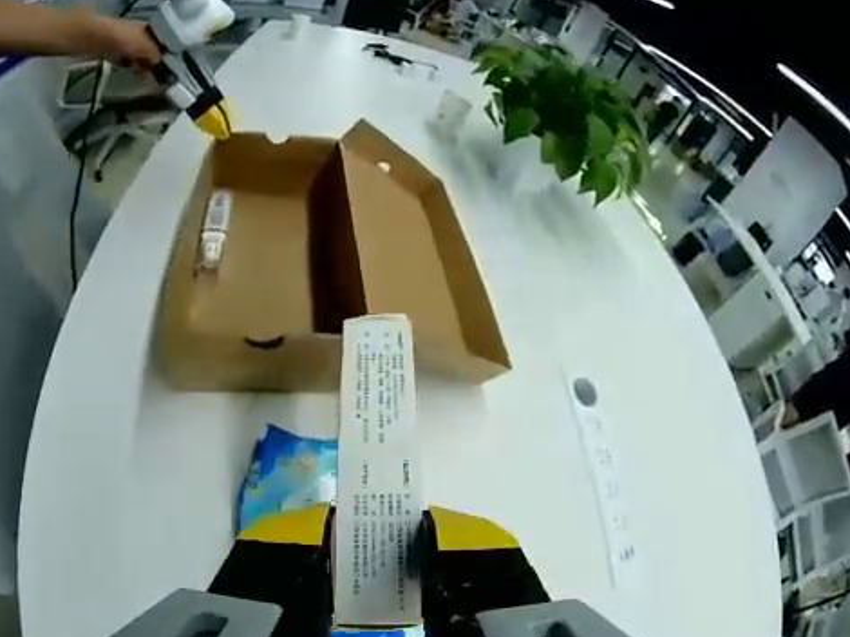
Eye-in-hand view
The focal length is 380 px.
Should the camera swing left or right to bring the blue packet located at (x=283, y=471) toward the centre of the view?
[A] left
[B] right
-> A
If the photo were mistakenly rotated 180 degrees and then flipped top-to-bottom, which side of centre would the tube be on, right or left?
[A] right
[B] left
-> A
